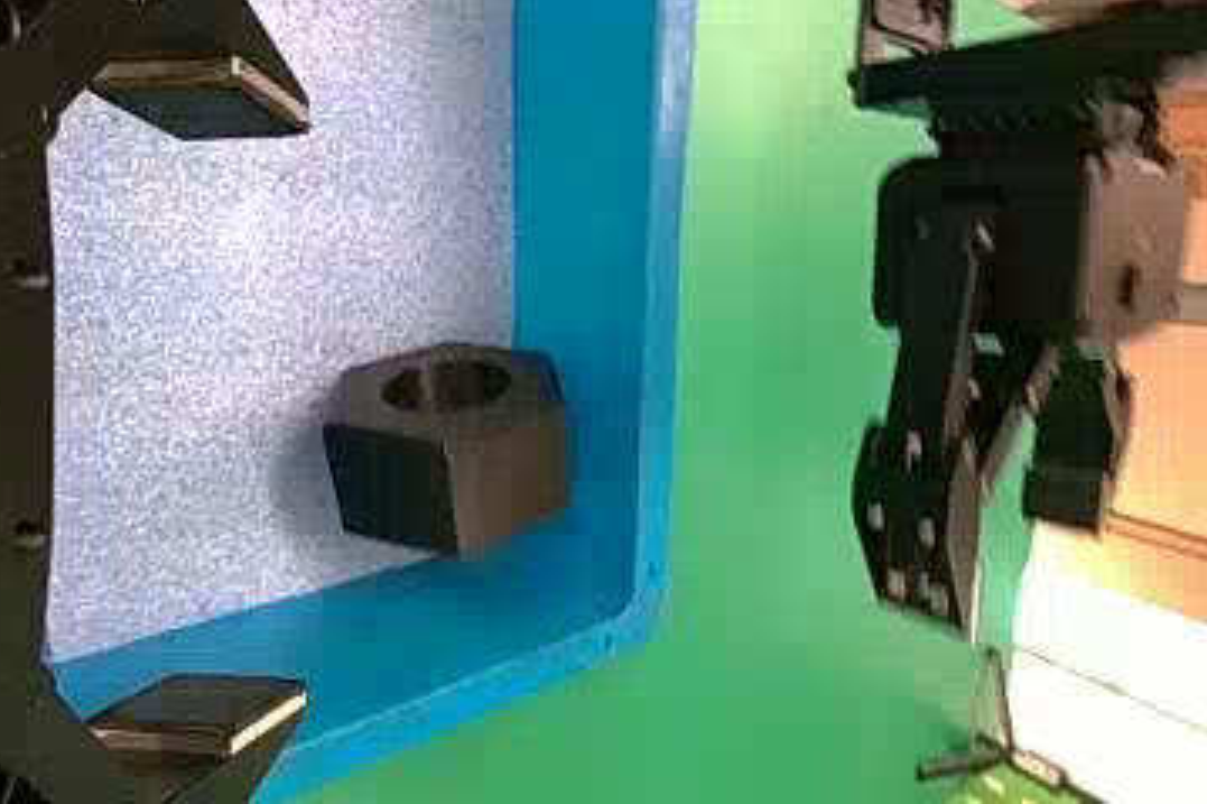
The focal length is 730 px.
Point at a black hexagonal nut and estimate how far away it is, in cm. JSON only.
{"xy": [442, 435], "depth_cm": 26.1}
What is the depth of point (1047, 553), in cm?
224.6
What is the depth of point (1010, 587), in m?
0.91
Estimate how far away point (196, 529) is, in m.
0.28
